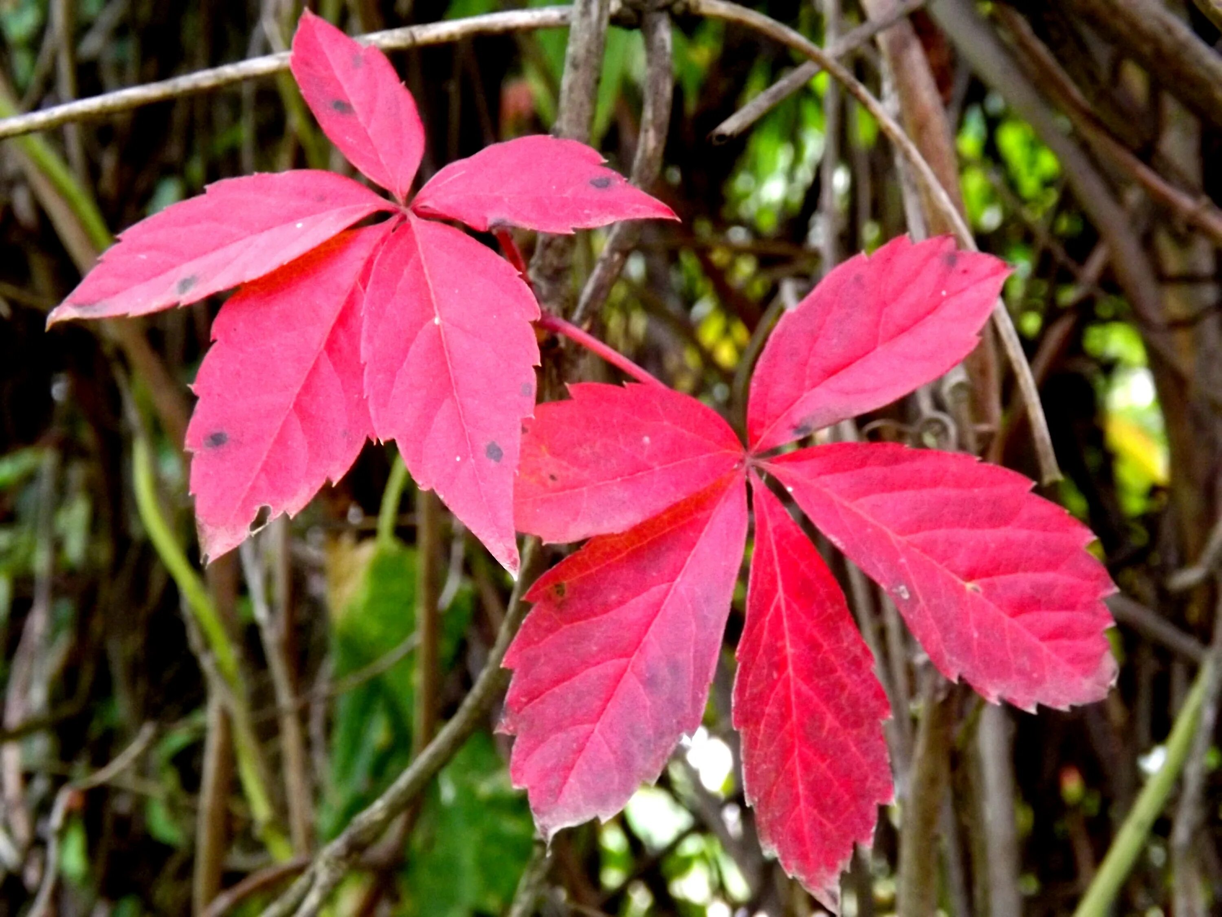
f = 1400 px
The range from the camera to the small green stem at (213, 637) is 33.3 centimetres.
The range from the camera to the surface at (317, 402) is 17.4 centimetres.
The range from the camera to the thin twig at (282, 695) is 35.5 centimetres.
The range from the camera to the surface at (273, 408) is 17.3 centimetres.
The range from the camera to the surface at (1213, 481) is 32.6 centimetres.
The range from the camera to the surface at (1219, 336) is 32.8 centimetres.
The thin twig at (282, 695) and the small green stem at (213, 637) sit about 3.0 centimetres from each other.
